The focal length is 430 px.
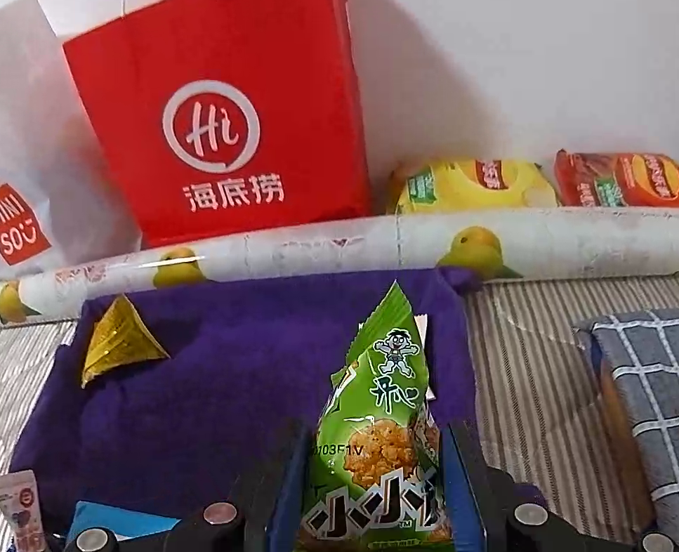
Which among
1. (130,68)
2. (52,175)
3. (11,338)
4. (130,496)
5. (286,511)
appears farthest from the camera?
(11,338)

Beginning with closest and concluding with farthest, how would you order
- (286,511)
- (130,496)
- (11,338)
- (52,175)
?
(286,511), (130,496), (52,175), (11,338)

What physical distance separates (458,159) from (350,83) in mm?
189

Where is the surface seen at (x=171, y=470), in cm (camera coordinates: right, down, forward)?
(-12.2, 13.4, 26.8)

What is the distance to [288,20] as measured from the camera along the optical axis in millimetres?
269

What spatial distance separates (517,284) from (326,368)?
0.605 feet

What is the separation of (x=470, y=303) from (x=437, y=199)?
0.346 feet

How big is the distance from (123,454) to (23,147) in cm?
28.7

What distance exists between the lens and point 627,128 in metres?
0.406

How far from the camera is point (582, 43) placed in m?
0.356

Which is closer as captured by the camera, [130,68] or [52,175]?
[130,68]

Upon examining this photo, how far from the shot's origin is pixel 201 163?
1.150 feet

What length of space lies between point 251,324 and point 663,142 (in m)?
0.517

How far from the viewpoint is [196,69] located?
0.960 feet

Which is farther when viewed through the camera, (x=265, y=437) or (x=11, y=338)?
(x=11, y=338)

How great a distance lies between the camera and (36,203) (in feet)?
1.144

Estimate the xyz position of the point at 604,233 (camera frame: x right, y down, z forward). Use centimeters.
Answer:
(21.7, -4.0, 30.9)

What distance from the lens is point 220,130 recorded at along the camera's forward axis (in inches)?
12.91

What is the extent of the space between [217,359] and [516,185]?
31.8 centimetres

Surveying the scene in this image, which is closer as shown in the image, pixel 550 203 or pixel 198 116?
pixel 198 116

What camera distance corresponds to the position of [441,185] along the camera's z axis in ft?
1.304

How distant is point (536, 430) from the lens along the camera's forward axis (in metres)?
0.256

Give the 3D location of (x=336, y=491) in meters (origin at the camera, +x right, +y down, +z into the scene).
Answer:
(-0.001, 0.050, 0.093)
